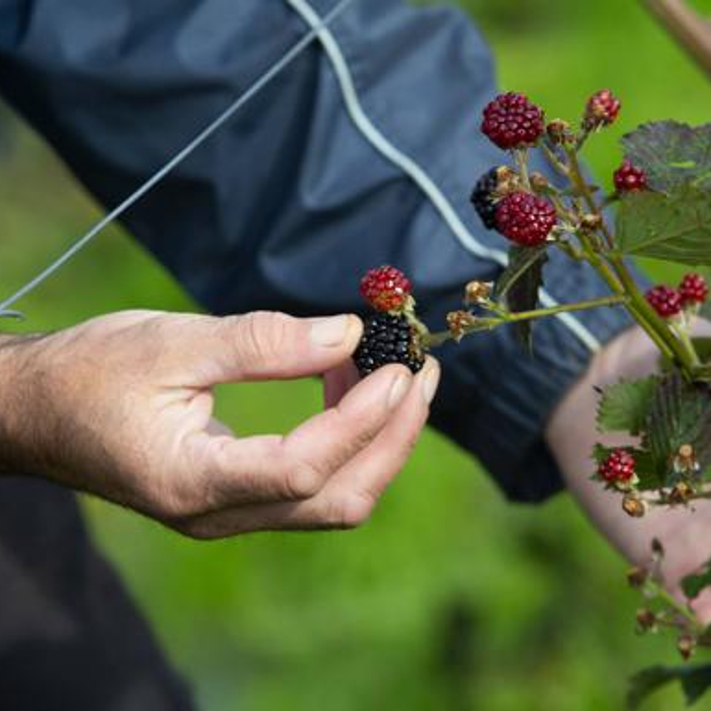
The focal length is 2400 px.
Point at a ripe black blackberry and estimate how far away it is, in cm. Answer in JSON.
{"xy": [388, 344], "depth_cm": 81.1}
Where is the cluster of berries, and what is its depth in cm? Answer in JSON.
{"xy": [523, 135], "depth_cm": 74.7}
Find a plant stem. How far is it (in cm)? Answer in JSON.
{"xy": [523, 316], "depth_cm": 76.5}
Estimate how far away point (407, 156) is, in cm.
111.3
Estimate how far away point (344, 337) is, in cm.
81.6
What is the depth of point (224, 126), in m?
1.131
